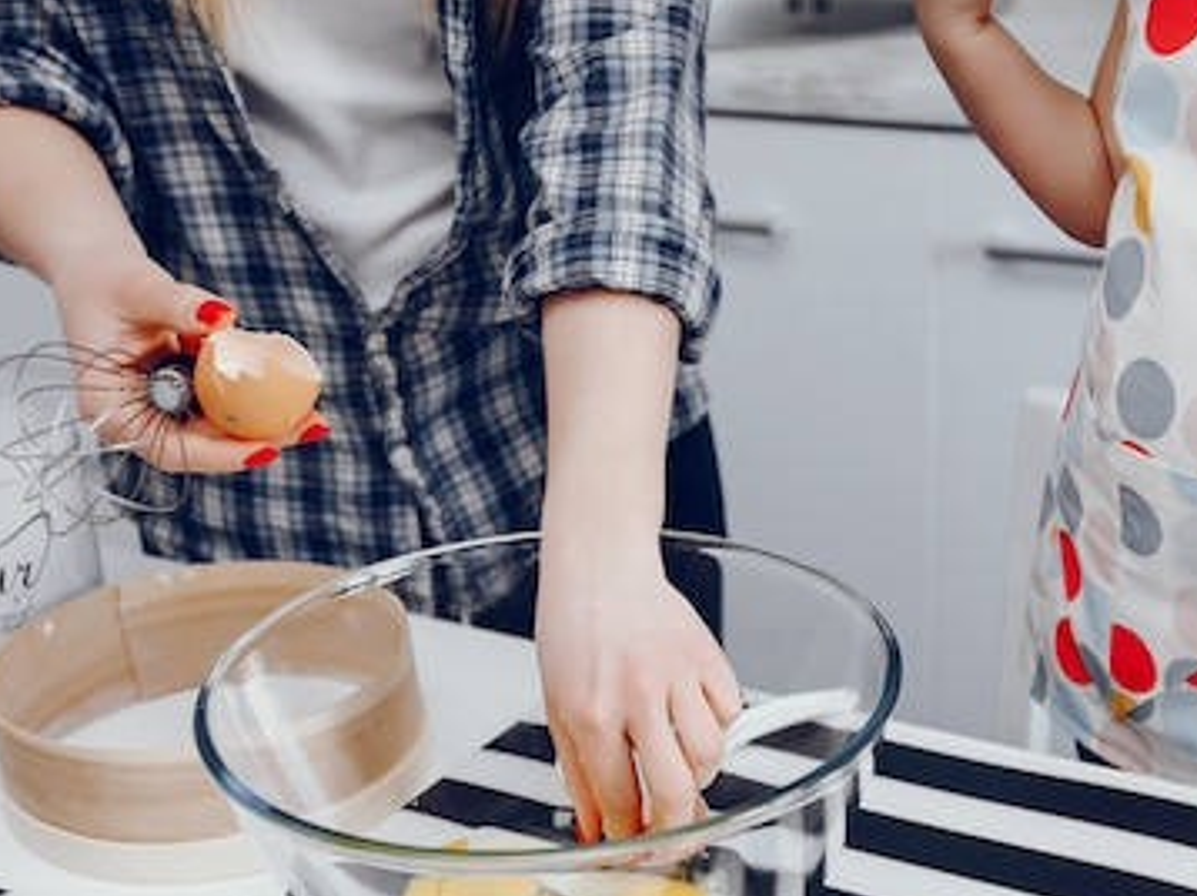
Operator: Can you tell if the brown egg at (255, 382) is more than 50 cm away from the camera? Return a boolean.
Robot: true
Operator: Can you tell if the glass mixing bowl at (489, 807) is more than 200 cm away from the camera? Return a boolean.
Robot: false
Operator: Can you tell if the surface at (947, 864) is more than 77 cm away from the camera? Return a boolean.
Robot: true
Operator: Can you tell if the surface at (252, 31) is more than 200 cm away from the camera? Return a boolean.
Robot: false
